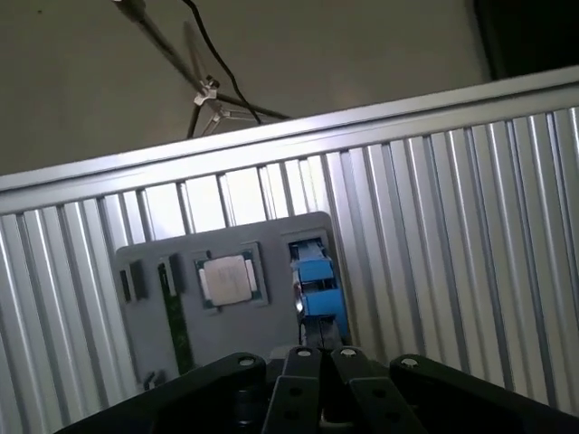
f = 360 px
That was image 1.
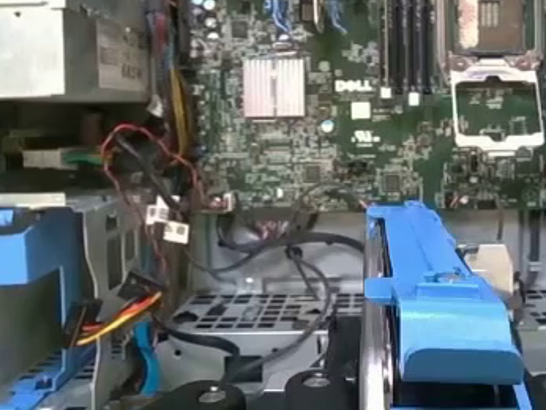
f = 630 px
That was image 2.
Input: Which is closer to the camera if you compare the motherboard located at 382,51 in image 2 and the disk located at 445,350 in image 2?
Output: disk
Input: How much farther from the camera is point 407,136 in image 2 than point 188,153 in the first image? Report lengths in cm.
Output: 12.4
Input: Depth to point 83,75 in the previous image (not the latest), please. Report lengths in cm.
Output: 111.1
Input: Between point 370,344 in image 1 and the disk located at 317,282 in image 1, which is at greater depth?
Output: point 370,344 in image 1
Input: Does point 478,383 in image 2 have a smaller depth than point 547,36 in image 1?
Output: yes
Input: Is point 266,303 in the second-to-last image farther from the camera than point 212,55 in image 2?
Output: no
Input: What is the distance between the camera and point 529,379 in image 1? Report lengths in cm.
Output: 34.4
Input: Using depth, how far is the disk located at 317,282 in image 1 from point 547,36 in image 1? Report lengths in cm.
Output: 109.1
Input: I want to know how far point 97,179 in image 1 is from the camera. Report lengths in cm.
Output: 33.8
